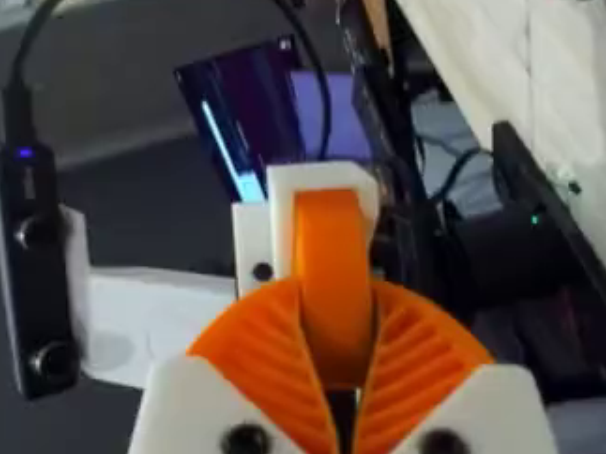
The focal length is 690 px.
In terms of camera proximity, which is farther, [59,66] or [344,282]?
[59,66]

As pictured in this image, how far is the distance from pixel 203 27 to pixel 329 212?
3.754 meters

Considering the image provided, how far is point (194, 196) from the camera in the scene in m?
3.582

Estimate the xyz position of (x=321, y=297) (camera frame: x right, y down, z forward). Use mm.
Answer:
(5, 19, 181)

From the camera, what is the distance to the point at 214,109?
2.311m

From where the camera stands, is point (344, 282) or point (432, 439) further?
point (344, 282)

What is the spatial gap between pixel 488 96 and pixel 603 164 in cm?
18.8

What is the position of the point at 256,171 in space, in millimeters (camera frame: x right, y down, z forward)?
(-167, -197, 2482)

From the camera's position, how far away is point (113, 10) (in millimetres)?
3582

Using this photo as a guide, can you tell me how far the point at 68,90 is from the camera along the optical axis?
147.43 inches

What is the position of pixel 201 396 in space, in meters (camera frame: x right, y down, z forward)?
(-0.022, 0.038, 0.151)

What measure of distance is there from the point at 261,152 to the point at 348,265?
7.460ft

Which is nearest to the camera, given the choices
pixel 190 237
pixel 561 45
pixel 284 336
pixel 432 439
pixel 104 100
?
pixel 432 439

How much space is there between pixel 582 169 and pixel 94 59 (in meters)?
3.630

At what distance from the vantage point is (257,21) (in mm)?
3789

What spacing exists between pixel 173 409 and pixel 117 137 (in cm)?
401.9

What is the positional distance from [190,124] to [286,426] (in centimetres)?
397.8

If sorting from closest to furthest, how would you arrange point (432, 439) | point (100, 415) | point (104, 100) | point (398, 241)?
point (432, 439) < point (398, 241) < point (100, 415) < point (104, 100)

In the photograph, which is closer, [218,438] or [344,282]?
[218,438]

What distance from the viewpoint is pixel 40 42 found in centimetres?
356.7

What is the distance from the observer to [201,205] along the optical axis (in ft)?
11.555

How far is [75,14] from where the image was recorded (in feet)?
11.616

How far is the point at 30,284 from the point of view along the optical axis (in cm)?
33.4
